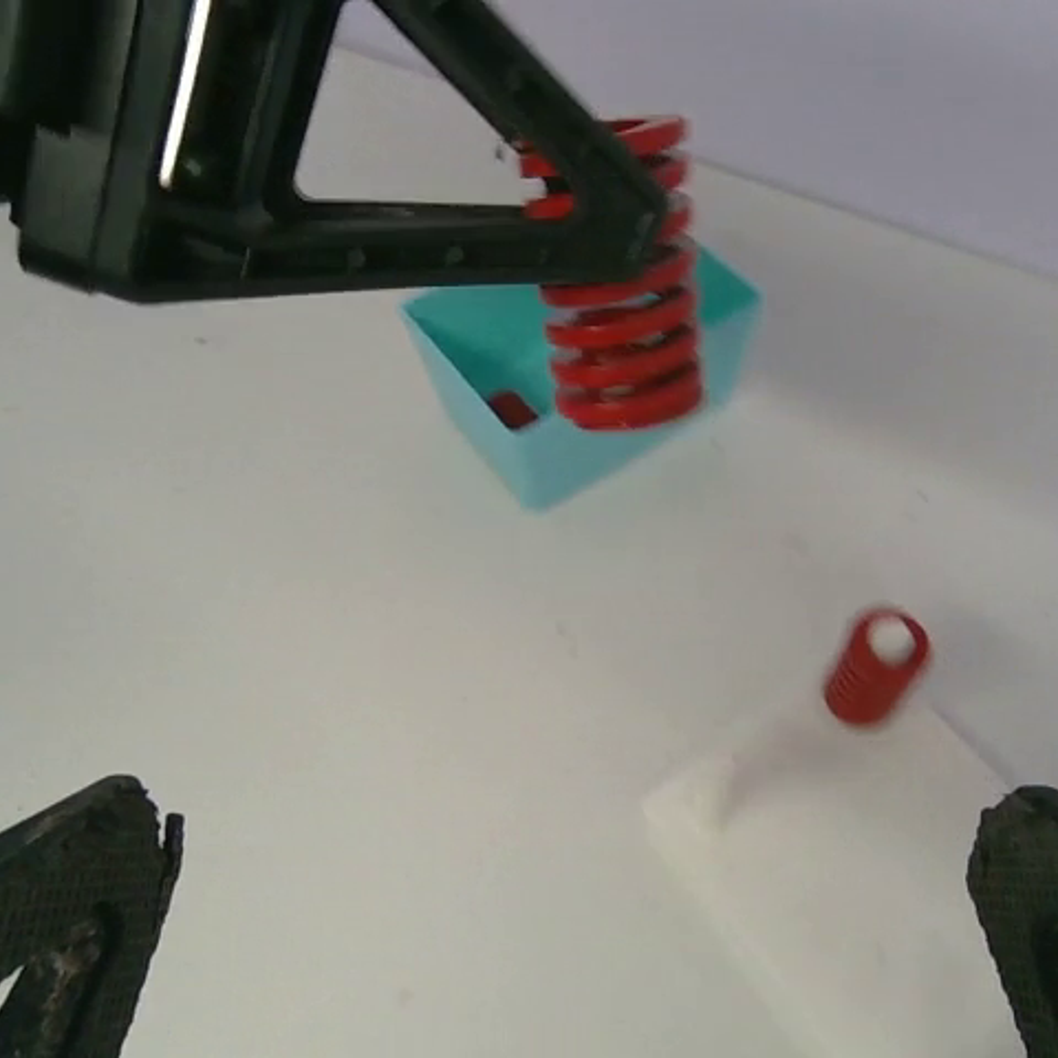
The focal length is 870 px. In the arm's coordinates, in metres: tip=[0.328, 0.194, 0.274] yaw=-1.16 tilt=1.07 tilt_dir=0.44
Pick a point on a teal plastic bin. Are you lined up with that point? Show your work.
Teal plastic bin: pixel (488, 408)
Going straight down, the gripper lands at: (611, 1035)
Error right in the picture: about -0.044 m
Error up in the picture: about 0.243 m
Picture right, in the arm's axes = (cos(yaw), sin(yaw)) = (cos(-1.16), sin(-1.16)) = (0.399, -0.917)
Picture up, in the arm's axes = (-sin(yaw), cos(yaw)) = (0.917, 0.399)
Move = error right * picture right + error up * picture up = -0.044 * (0.399, -0.917) + 0.243 * (0.917, 0.399) = (0.205, 0.137) m
New position = tip + move = (0.328, 0.194) + (0.205, 0.137) = (0.533, 0.331) m
Length of the move = sqrt(0.205^2 + 0.137^2) = 0.247 m
Lined up (within 0.02 m)? 0.247 >= 0.02, so no
